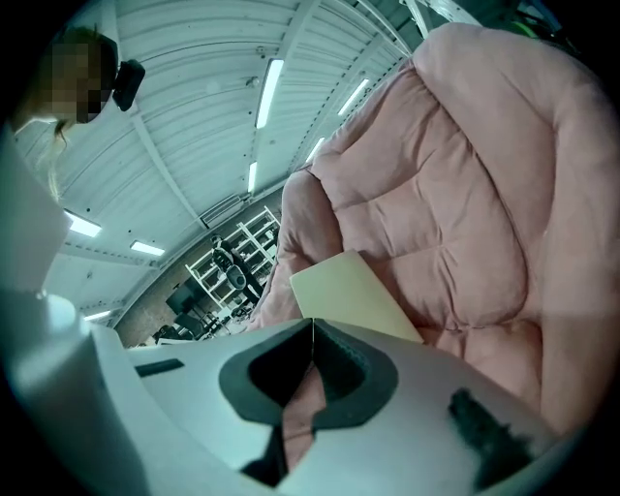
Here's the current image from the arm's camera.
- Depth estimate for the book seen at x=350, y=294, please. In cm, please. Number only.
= 26
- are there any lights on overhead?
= yes, several long lights are lit up on the ceiling.
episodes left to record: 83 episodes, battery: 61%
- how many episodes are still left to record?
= 83 episodes
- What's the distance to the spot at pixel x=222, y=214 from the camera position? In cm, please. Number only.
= 415
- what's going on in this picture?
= a fisheye view from a pale gripper shows a cushioned pink chair with a flat, cream-coloured item on it, in a big room with a ribbed metal ceiling and strip lights.
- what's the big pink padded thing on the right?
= a cushioned chair
